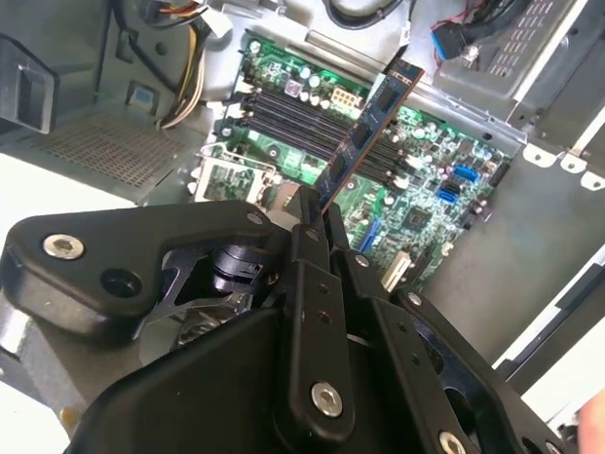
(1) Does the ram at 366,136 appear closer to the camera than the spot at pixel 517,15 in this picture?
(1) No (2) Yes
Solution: (2) Yes
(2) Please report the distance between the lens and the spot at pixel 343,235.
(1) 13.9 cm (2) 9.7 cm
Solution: (1) 13.9 cm
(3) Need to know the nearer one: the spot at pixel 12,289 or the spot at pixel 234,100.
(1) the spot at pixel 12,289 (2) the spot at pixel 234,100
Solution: (1) the spot at pixel 12,289
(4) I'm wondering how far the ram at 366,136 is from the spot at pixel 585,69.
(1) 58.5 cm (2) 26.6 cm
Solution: (2) 26.6 cm
